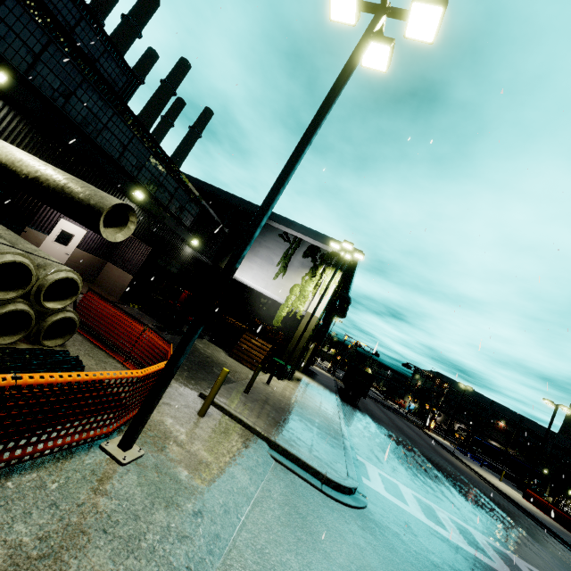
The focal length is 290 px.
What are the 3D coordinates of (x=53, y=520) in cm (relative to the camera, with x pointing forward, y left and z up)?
(310, 252, -256)

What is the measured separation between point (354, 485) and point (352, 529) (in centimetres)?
173

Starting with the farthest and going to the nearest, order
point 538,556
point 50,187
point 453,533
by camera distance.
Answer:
1. point 538,556
2. point 453,533
3. point 50,187

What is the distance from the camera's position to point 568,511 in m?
30.7

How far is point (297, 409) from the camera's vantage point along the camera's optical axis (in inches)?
527

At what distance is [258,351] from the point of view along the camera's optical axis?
18188 millimetres

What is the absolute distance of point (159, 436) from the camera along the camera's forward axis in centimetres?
564

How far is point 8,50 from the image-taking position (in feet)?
26.6

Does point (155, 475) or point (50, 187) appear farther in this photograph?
point (50, 187)

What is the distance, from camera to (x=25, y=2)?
310 inches

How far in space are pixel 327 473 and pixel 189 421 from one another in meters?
4.11

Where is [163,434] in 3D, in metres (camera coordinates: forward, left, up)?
(5.81, 2.48, -3.02)

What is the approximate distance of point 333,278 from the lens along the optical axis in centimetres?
1914

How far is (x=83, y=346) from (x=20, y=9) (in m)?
9.53

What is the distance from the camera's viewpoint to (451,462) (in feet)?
89.6

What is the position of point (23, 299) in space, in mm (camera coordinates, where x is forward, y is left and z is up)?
(5941, 5449, -288)

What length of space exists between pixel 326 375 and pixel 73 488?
150 feet

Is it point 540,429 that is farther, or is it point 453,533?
point 540,429

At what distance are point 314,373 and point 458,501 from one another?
24338 mm

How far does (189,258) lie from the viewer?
65.5 ft

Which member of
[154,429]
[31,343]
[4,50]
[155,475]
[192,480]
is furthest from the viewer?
[4,50]

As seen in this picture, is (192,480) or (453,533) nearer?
(192,480)

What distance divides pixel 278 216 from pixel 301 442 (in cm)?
1693
